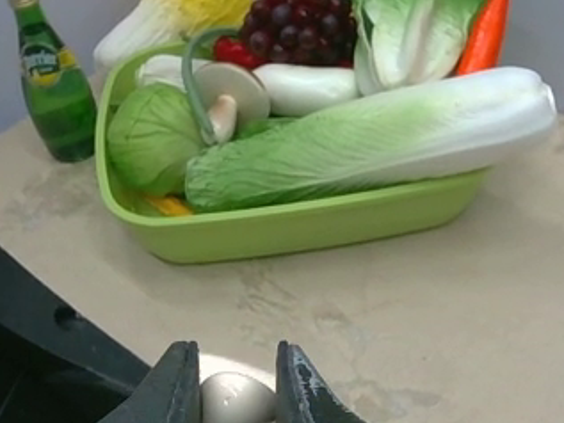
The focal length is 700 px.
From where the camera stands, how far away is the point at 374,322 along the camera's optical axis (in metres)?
0.570

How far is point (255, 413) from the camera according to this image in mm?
141

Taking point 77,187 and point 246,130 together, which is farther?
point 77,187

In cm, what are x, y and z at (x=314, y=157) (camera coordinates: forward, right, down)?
(56.5, 2.5, -4.2)

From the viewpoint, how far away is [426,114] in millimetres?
543

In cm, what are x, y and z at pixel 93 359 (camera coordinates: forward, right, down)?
(20.5, -5.7, 4.5)

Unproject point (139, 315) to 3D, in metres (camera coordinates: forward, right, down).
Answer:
(0.594, -0.123, 0.090)

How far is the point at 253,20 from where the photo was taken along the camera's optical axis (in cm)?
69.9

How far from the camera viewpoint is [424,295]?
58.7 cm

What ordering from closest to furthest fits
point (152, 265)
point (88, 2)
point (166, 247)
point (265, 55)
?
point (166, 247) → point (152, 265) → point (265, 55) → point (88, 2)

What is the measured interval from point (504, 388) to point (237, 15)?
1.763 ft

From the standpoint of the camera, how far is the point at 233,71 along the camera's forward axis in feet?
2.136

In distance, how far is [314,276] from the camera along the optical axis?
0.610m

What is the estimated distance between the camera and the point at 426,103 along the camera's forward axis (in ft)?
1.792

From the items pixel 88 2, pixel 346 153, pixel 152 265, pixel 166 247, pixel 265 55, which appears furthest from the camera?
pixel 88 2

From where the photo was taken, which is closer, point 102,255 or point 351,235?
point 351,235

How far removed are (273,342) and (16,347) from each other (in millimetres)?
371

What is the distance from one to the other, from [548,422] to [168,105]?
0.402 metres

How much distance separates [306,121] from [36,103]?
0.293m

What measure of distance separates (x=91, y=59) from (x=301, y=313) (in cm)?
48.8

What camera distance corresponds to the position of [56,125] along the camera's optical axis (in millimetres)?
717

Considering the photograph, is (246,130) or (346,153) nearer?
(346,153)

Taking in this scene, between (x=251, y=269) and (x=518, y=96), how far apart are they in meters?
0.258
